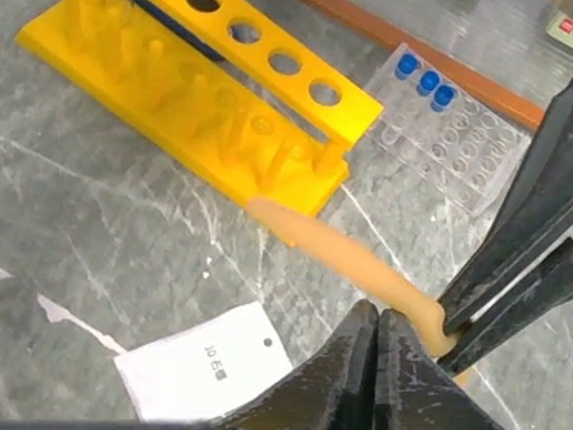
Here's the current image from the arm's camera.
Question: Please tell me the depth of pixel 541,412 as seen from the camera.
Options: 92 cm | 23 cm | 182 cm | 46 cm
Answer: 46 cm

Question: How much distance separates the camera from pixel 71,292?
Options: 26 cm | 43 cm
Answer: 43 cm

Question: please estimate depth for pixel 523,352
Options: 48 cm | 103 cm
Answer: 48 cm

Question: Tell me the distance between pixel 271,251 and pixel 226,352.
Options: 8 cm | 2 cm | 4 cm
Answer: 8 cm

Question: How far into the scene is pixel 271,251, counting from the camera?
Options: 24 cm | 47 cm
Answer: 47 cm

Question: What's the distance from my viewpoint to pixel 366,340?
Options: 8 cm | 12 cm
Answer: 12 cm

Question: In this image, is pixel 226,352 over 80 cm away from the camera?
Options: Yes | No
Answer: No

